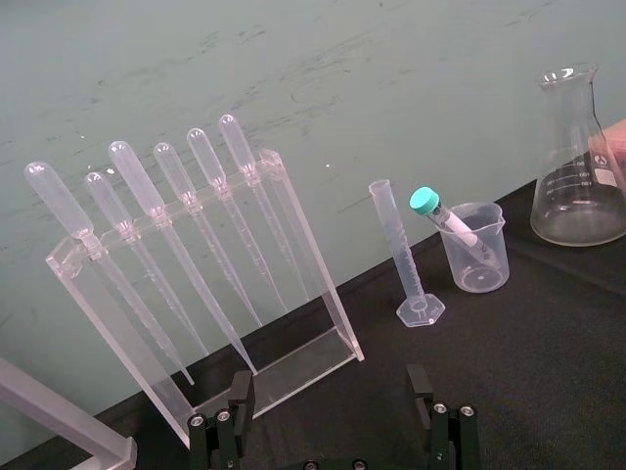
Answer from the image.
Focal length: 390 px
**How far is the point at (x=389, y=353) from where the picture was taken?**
Around 30.6 cm

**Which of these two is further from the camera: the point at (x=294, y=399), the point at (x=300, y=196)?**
The point at (x=300, y=196)

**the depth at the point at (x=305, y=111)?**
Around 59.1 cm

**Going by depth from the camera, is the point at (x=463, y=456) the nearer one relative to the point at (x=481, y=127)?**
Yes

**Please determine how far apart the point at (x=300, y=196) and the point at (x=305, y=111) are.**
Around 13.3 cm

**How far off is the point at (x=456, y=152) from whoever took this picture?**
Around 69.9 cm

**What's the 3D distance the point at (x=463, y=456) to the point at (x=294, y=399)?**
Around 20.5 cm

